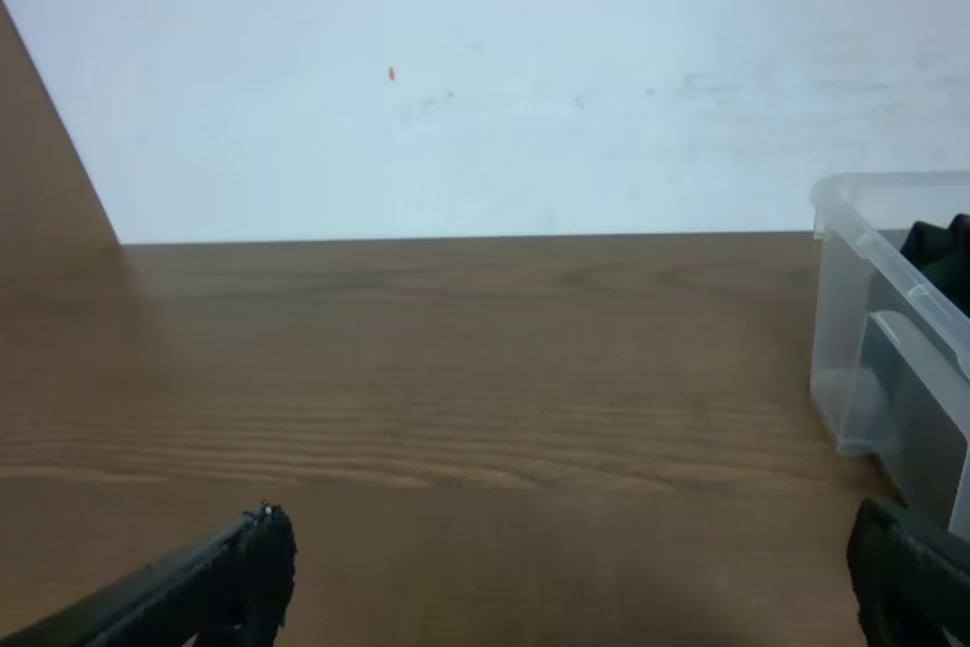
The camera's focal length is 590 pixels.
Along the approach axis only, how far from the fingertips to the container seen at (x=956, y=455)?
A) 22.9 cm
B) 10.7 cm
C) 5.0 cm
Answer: B
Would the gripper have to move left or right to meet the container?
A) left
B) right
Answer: B
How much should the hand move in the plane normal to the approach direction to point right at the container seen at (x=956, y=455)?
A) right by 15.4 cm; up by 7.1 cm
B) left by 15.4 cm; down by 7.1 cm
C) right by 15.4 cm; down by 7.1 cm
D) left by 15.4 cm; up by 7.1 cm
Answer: C
